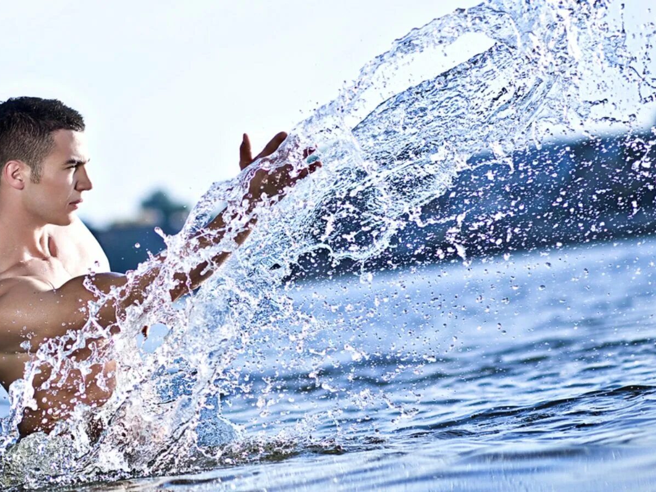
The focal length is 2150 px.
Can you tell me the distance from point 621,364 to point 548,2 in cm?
312

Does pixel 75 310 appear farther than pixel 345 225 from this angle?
No

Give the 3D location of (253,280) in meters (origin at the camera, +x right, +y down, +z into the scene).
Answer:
(-0.39, 0.18, 11.25)

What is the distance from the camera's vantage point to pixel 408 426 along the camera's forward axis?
10.5 meters

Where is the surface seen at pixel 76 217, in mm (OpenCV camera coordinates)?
(-1227, -140, 10474)

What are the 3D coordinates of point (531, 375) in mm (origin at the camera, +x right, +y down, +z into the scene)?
(1220, 780, 12908)

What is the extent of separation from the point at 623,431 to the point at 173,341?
282 cm

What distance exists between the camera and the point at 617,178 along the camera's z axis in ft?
128

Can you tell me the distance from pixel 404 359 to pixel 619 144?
5526 millimetres

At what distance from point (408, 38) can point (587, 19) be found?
86cm

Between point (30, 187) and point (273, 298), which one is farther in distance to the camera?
point (273, 298)

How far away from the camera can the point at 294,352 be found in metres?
21.2

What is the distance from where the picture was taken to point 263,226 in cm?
1041

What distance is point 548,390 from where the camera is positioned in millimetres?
11424

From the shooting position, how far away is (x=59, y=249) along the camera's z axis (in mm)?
10505

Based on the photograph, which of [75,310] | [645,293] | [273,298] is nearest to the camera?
[75,310]

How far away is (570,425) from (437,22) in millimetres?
2203

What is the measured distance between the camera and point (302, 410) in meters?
12.9

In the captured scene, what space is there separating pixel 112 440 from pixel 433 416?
68.6 inches

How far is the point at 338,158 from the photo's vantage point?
10.1 metres

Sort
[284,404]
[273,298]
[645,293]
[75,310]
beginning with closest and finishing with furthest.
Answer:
1. [75,310]
2. [273,298]
3. [284,404]
4. [645,293]

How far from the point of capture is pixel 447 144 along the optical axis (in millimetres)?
10993

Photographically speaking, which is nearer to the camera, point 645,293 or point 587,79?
point 587,79
